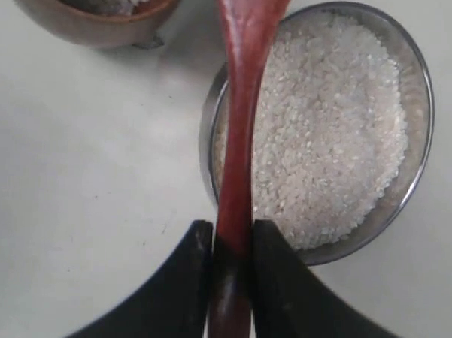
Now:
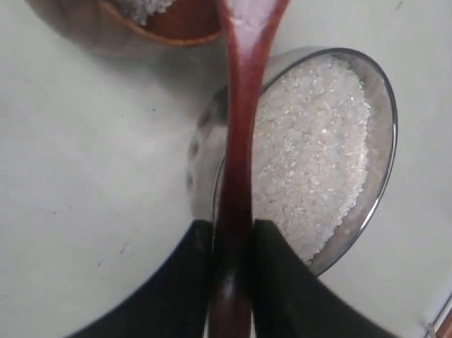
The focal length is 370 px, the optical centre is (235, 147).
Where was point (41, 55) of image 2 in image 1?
[60, 60]
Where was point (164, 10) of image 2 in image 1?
out of view
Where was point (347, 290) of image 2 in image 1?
[430, 276]
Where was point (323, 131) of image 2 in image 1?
[337, 95]
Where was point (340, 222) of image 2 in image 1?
[381, 194]
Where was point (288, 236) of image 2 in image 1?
[310, 209]
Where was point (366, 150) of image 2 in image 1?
[403, 113]
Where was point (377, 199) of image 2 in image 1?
[420, 168]
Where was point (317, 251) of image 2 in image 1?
[355, 226]
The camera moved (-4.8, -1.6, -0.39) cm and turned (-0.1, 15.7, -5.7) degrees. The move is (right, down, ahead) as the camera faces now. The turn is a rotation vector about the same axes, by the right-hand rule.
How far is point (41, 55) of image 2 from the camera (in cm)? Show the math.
Match in image 1: (60, 60)
Lens distortion: small
With the camera's turn undone = (60, 60) rotated by (0.1, -15.7, 5.7) degrees = (-74, 16)
Shift in x = -74 − 41 = -115 px
Pixels from centre = -74 − 235 = -309 px
Depth = (focal length × move right − pixels from centre × move ahead) ÷ shift = (370 × (-4.8) − (-309) × (-0.39)) ÷ (-115) = (-1776 − 120.51) ÷ (-115) = -1896.51 ÷ (-115) = 16.5 cm
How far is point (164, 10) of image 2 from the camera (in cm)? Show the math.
Match in image 1: out of view, so can't triangulate
Estimated depth ≈ 15.9 cm
